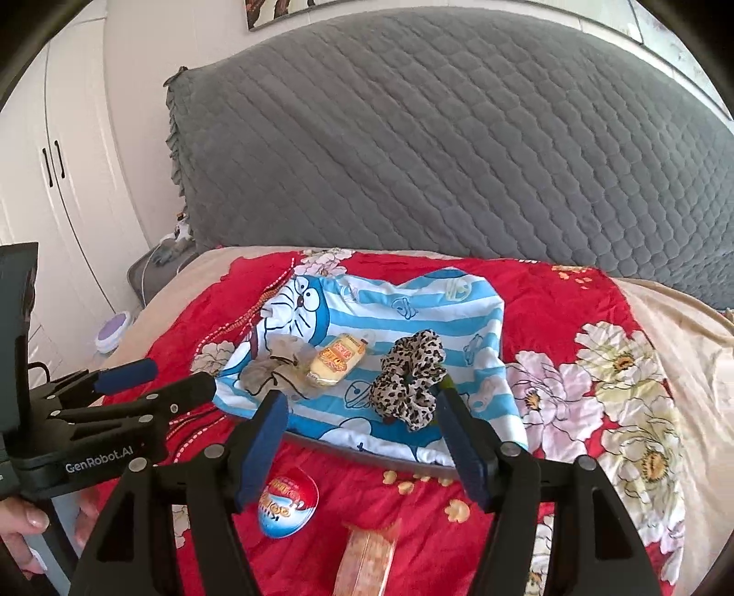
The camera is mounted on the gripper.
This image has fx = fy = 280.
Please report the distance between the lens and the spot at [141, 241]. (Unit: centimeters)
roughly 116.5 centimeters

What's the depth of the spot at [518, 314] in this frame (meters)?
roughly 0.354 meters

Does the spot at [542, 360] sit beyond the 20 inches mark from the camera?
no

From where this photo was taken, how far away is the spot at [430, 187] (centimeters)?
roughly 50.0 centimeters

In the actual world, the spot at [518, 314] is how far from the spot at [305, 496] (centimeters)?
roughly 34.4 centimeters

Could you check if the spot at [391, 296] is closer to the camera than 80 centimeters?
yes

